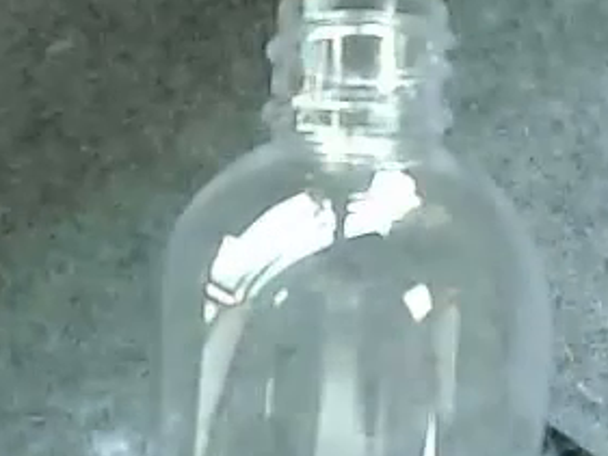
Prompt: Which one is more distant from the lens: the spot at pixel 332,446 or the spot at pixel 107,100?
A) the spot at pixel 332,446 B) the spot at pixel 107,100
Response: B) the spot at pixel 107,100

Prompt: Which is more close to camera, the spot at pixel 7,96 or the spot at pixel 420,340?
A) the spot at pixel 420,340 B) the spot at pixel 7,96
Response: A) the spot at pixel 420,340

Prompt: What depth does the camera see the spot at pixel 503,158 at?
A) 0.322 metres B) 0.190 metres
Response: A) 0.322 metres

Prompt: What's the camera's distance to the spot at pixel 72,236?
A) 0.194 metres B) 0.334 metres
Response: B) 0.334 metres

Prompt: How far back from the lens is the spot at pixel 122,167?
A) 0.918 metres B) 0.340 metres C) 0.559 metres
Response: B) 0.340 metres

